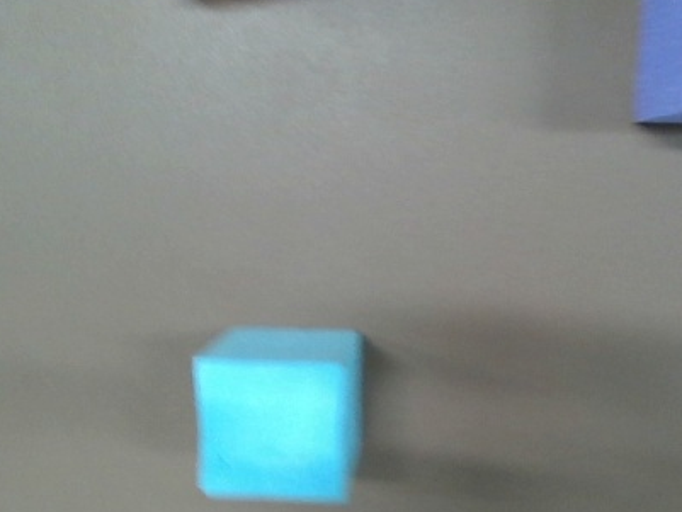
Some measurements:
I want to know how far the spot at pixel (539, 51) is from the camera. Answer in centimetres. 29.6 cm
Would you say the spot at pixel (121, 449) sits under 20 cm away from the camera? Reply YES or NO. NO
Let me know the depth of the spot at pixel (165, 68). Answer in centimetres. 32.1 cm
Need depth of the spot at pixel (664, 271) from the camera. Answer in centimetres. 29.7 cm
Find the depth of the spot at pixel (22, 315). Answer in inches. 13.6 in
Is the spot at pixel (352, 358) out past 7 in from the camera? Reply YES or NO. YES
